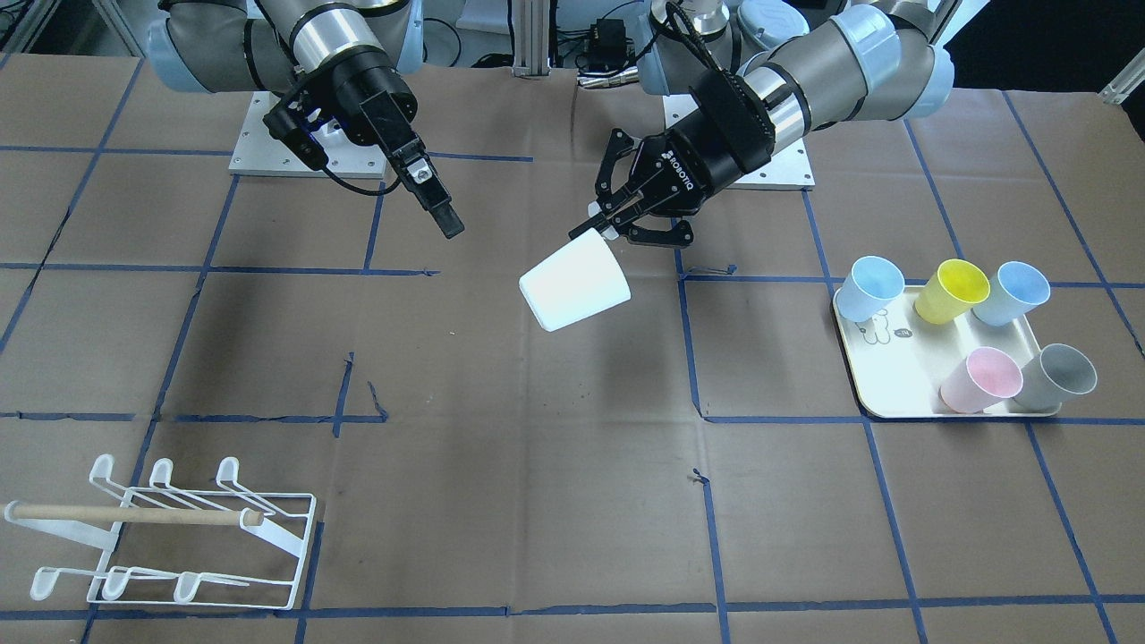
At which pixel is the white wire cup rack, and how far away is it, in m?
(264, 564), 0.745 m
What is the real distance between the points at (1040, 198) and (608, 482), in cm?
93.5
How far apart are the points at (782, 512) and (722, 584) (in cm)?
12.3
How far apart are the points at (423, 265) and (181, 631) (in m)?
0.557
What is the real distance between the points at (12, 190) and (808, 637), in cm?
134.8
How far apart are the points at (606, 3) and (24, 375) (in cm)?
221.5
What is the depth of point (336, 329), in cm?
90.8
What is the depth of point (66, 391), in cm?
84.1
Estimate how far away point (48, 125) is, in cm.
108.9
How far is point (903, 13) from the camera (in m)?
0.635
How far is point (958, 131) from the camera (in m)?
1.179
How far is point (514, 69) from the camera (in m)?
1.186
